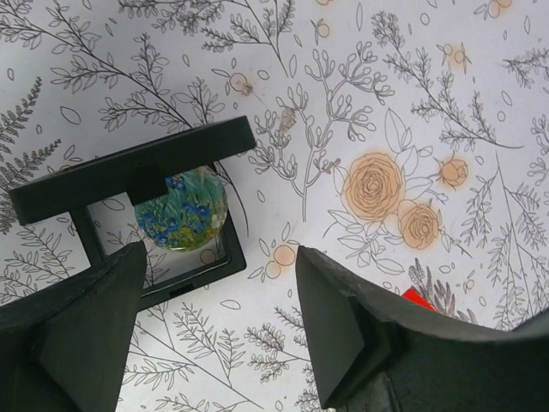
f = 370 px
Input: Tell me how much farther the gripper must advance to line up with the fabric at 410,102.
[a] 101 millimeters
[b] 741 millimeters
[c] 381 millimeters
[d] 196 millimeters
Output: [a]
Input: Relative to the hand, does the fabric at 410,102 fall on the left or right?
[a] right
[b] left
Output: [a]
